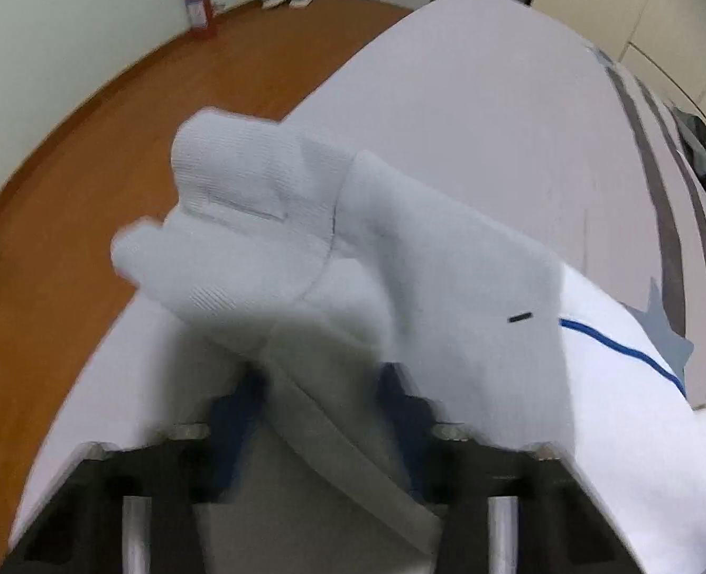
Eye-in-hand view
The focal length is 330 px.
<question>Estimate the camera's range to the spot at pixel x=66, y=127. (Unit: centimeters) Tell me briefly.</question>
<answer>Somewhere near 75.8 centimeters.</answer>
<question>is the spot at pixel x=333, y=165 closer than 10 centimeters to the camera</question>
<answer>No</answer>
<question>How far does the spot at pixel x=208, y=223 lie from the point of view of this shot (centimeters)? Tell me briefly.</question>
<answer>It's about 13.5 centimeters away.</answer>
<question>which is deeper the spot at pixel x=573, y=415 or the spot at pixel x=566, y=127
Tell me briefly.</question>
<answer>The spot at pixel x=566, y=127 is more distant.</answer>
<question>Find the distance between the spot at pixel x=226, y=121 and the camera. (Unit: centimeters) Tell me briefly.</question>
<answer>I'd say 13.0 centimeters.</answer>
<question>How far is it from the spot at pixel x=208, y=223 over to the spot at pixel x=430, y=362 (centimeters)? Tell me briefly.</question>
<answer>11.2 centimeters</answer>
